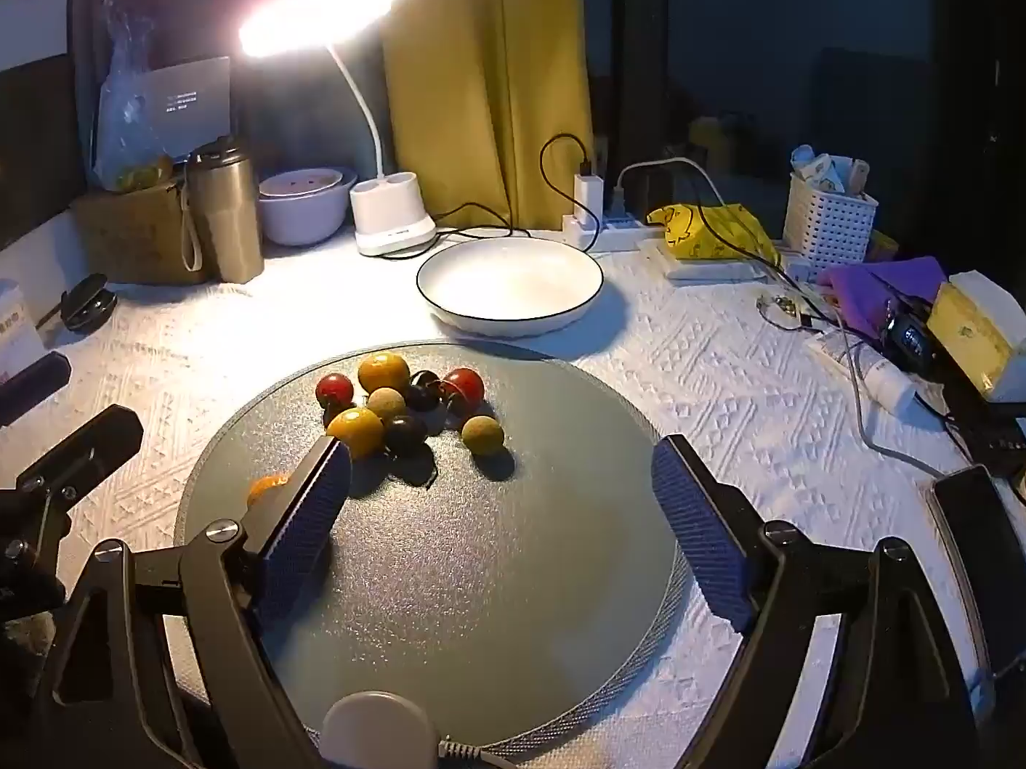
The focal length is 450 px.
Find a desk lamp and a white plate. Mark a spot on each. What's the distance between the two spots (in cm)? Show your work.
Desk lamp: pixel (323, 14), depth ≈ 33.0 cm
White plate: pixel (516, 286), depth ≈ 44.4 cm
Difference across the image ≈ 31.7 cm
Depth difference = 44.4 − 33.0 = 11.4 cm
Straight-line distance = √(difference across the image² + depth difference²) = √(31.7² + 11.4²) = 33.7 cm
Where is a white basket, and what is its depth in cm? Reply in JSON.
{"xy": [827, 227], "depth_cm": 40.8}
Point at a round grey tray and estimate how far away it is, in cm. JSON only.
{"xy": [505, 594], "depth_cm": 18.7}
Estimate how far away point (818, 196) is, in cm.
39.6
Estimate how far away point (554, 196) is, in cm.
56.7
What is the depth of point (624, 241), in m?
0.524
